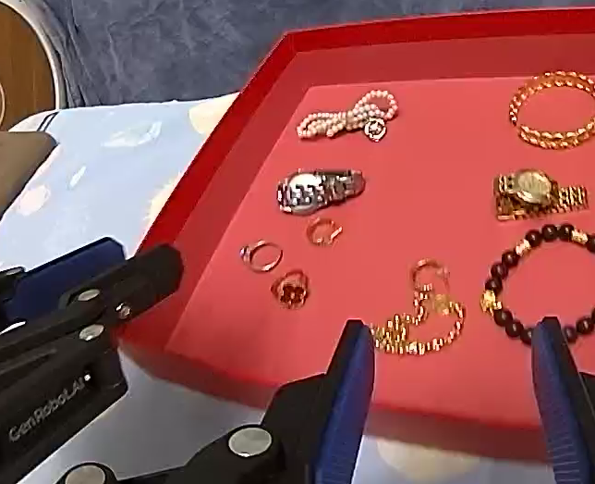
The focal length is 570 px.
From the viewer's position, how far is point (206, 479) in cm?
7.7

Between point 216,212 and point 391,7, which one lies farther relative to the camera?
point 391,7

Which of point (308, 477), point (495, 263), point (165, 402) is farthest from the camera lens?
point (165, 402)

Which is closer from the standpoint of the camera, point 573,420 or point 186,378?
point 573,420

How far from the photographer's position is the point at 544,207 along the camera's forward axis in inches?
10.06

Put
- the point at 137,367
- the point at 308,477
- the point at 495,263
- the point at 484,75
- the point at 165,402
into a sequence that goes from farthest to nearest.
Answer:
the point at 484,75 > the point at 137,367 > the point at 165,402 > the point at 495,263 > the point at 308,477

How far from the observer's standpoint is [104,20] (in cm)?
107.2

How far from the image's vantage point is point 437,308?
255mm

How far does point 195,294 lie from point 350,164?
4.78 inches

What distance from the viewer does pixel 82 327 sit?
5.99 inches

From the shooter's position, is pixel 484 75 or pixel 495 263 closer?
pixel 495 263

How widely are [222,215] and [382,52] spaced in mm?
149

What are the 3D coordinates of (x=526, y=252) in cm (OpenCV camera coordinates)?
(10.6, 0.6, 25.0)

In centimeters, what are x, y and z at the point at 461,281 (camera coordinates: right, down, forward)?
(7.6, 1.9, 25.9)

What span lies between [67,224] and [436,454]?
34.2 centimetres

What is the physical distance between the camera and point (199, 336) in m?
0.308

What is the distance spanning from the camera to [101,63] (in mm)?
1160

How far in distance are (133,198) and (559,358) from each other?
36.8 centimetres

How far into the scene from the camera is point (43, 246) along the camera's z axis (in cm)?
43.4

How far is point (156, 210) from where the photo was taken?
0.396 metres

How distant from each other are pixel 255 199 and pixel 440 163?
11.8cm

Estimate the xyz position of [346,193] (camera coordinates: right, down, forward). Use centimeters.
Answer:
(2.8, -2.7, 32.1)

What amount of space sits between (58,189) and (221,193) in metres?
0.216
